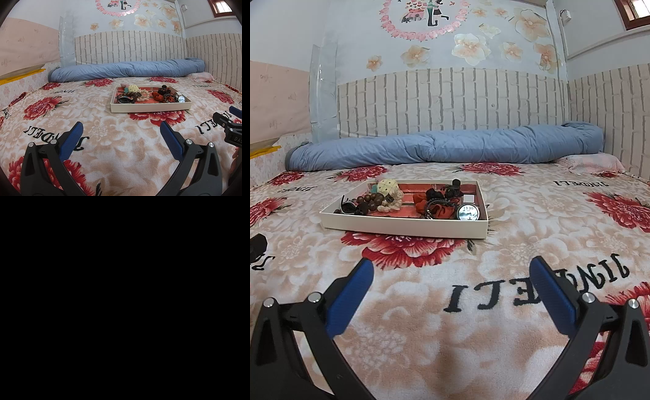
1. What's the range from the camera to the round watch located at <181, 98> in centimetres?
about 34.7 centimetres
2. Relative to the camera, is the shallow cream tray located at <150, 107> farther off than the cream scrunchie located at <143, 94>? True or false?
false
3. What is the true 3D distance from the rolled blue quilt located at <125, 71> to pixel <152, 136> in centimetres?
about 77.7 centimetres
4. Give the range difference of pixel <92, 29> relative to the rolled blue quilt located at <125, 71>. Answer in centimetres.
about 16.0 centimetres
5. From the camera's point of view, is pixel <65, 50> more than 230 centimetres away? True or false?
false
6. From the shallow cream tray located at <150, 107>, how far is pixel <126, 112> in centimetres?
about 8.7 centimetres
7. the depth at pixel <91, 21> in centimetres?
about 99.5 centimetres
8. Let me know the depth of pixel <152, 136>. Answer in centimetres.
about 21.7 centimetres
